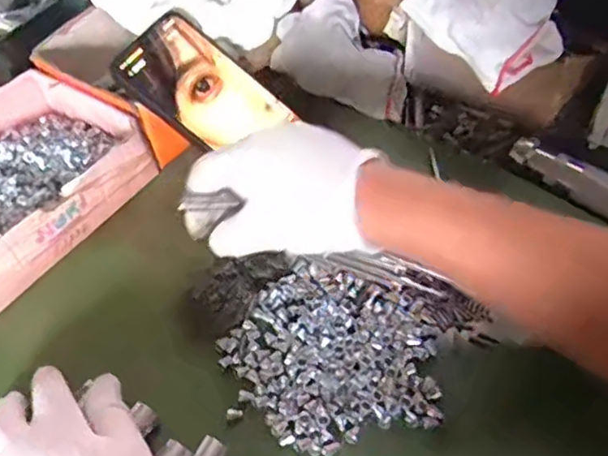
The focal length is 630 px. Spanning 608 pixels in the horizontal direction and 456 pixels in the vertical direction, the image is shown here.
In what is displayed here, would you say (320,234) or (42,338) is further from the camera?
(42,338)

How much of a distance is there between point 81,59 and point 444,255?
13.66 inches

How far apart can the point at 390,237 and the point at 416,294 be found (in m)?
0.093

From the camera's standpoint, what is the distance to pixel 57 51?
510 millimetres

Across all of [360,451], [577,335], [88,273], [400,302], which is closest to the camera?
[577,335]

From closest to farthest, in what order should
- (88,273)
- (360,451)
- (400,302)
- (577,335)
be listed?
(577,335), (360,451), (400,302), (88,273)

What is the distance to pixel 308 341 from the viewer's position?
391 millimetres

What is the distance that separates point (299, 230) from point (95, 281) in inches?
7.12

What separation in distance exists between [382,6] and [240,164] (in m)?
0.240

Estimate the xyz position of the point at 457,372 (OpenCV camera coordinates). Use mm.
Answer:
(91, 86, 370)

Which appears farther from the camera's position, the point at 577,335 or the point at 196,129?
the point at 196,129

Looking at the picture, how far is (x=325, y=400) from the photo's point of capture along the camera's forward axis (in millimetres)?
366

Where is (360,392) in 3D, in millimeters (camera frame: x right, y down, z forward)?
(33, 97, 365)

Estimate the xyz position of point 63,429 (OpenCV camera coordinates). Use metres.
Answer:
(-0.120, 0.101, 0.307)

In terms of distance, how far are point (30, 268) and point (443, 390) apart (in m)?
0.284

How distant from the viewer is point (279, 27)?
0.499 m

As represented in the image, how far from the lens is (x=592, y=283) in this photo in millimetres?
296

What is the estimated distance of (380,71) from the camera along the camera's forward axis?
1.621ft

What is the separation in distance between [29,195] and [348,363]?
0.255m

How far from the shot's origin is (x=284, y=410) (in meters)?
0.364

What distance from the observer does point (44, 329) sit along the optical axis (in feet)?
1.389

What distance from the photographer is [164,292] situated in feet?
1.393

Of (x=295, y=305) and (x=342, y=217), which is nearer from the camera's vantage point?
(x=342, y=217)
